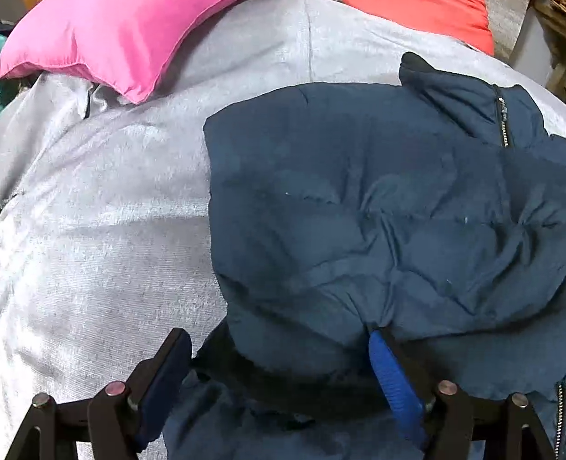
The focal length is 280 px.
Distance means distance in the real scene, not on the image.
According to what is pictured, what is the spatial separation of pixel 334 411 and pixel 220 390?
0.051 m

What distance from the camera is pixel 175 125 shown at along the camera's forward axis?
0.238 metres

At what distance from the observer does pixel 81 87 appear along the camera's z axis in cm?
28.7

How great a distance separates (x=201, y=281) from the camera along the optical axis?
0.152 meters

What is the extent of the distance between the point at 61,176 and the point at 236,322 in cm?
26.2

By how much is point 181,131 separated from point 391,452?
0.275 meters

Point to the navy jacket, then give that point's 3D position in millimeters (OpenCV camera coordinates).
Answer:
[391, 218], at (51, -6, 125)

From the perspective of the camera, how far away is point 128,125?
24.8 centimetres

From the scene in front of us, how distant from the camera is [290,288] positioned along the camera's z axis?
11.9cm

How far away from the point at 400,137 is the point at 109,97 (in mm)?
383

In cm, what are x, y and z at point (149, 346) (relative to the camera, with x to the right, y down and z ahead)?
(-7.3, 6.2, 13.0)

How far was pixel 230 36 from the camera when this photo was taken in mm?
317

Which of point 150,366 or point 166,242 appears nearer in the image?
point 150,366

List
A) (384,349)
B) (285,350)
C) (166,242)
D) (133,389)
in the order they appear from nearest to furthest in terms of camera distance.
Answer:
(133,389) < (384,349) < (285,350) < (166,242)

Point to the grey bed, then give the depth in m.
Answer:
[72, 242], 0.174 m

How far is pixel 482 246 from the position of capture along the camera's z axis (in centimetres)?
11.0

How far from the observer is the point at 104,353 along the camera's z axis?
5.02 inches

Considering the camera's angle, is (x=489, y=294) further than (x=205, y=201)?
No

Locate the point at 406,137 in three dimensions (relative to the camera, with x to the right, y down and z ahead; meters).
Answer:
(0.076, -0.059, 0.155)
